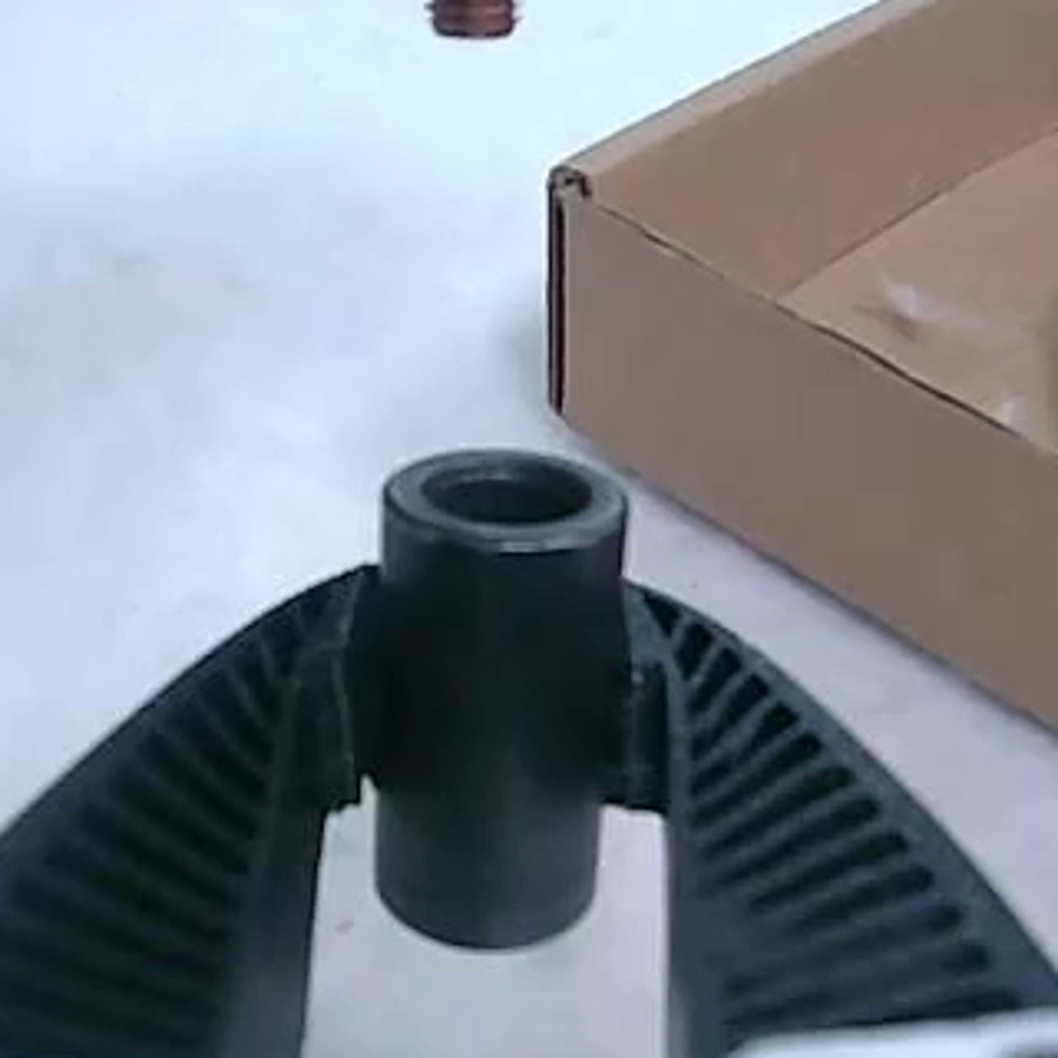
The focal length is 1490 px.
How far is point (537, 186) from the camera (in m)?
0.308
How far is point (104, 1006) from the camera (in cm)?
8.6
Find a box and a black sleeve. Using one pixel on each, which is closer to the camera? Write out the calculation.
Box: pixel (937, 540), depth ~ 18.0 cm
Black sleeve: pixel (504, 646), depth ~ 11.7 cm
Compare the depths: 11.7 < 18.0
Closer to the camera: black sleeve
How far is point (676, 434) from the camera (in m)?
0.205
